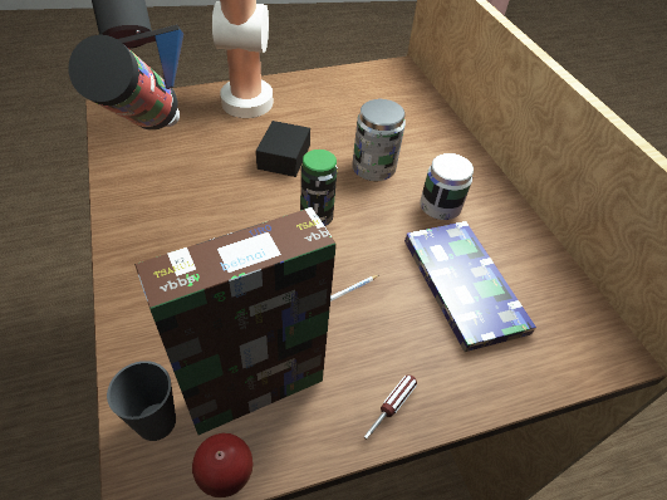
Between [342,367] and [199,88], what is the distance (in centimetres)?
77.6

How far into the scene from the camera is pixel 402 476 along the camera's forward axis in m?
1.547

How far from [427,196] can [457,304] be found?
8.70 inches

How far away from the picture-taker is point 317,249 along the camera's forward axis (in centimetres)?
49.4

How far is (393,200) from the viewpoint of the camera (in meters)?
0.978

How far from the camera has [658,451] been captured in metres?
1.653

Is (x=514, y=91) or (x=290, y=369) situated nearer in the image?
(x=290, y=369)

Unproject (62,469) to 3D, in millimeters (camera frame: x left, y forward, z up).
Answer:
(810, 1489, -655)

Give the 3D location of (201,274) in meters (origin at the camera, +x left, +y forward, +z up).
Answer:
(0.121, 0.466, -0.023)

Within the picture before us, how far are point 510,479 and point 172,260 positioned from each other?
114.1cm

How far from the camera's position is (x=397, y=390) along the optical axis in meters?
0.705

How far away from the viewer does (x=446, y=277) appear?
2.744ft

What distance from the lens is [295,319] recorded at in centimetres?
56.9

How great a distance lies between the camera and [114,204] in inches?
36.56

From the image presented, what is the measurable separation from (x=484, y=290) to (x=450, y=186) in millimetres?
189

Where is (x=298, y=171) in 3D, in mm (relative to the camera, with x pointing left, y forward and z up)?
(70, 1012, 155)

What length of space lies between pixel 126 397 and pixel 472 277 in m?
0.548

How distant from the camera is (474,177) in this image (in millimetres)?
1034

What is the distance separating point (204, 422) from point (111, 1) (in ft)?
1.639
